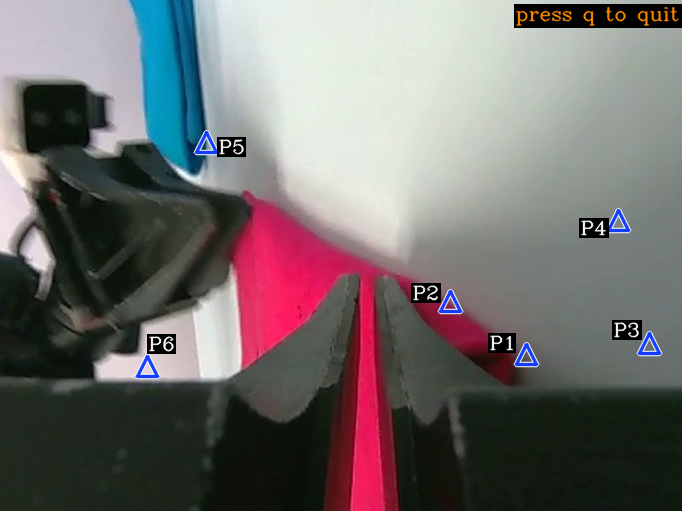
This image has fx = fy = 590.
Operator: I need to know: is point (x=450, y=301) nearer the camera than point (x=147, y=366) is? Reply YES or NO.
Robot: YES
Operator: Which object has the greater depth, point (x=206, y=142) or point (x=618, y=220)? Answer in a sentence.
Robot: The more distant is point (x=206, y=142).
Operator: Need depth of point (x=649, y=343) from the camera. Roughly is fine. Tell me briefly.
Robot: 83 millimetres from the camera.
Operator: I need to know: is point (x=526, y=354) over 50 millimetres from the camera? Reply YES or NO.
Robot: YES
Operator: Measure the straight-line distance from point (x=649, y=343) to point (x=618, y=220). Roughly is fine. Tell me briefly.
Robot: roughly 18 millimetres
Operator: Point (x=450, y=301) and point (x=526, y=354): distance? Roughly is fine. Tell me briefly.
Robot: Straight line: 29 millimetres.
